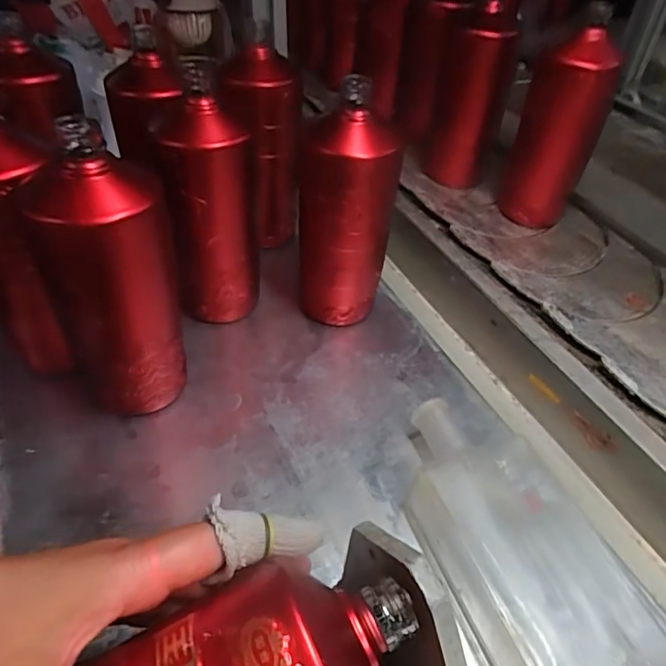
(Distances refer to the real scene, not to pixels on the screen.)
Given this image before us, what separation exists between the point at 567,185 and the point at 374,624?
0.581 m

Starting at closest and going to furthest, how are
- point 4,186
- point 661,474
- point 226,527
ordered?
point 226,527 < point 4,186 < point 661,474

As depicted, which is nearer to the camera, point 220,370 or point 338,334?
point 220,370

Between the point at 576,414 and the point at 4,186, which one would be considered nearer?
the point at 4,186

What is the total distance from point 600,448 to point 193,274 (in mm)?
380

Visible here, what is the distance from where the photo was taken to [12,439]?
0.396 m

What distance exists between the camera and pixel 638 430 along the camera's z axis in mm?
399

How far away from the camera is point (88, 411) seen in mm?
420

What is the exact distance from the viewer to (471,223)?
641 mm

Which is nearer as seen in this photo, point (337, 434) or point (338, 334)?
point (337, 434)

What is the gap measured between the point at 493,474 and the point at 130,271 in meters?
0.271

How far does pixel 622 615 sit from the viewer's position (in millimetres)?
288

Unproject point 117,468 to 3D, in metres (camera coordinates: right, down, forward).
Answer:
(-0.160, 0.101, 0.380)

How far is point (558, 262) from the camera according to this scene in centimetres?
57.3

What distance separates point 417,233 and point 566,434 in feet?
0.902

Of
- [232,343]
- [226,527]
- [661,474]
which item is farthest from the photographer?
[232,343]

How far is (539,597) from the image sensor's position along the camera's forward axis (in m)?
0.285

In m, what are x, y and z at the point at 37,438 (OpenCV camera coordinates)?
(-0.229, 0.082, 0.397)

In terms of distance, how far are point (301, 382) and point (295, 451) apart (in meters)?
0.074

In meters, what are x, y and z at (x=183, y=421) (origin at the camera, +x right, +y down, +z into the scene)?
(-0.123, 0.073, 0.421)

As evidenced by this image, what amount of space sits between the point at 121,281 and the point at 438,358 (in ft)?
0.962

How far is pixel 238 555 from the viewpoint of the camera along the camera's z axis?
0.690ft

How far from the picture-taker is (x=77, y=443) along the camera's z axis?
39.3 cm
